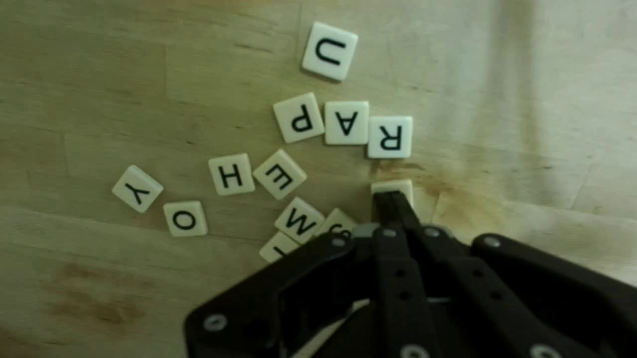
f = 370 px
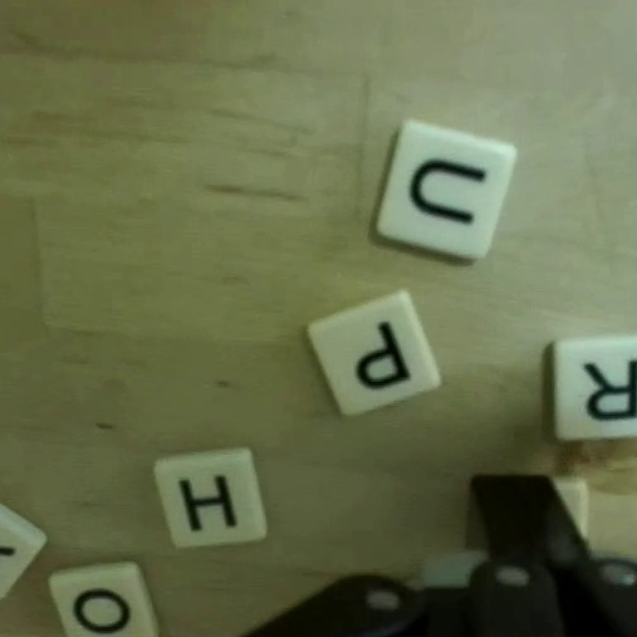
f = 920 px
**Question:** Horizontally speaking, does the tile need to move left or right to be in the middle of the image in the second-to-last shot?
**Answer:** Right.

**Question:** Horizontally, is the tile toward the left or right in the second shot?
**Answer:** Right.

